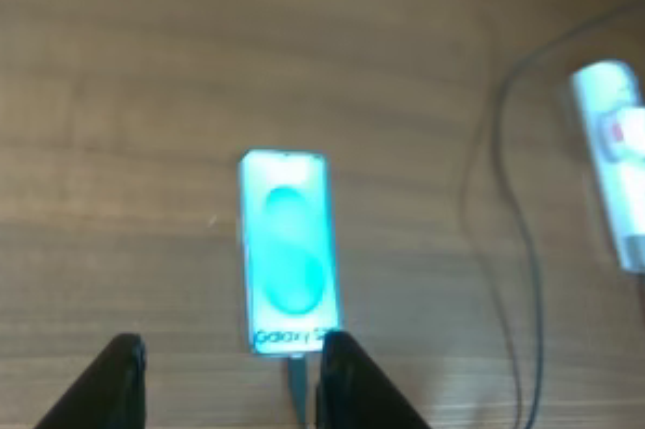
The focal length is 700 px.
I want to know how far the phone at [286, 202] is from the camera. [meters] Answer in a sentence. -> I'd estimate 0.517 m.
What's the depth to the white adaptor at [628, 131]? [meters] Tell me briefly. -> Looks like 0.638 m.
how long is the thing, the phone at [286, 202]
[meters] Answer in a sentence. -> It's about 0.144 m long.
